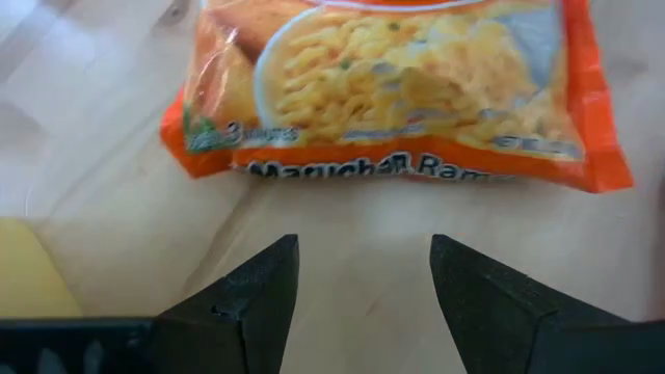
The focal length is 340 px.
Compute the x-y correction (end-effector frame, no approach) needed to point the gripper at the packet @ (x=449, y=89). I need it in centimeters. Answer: 2.2 right and 5.0 up
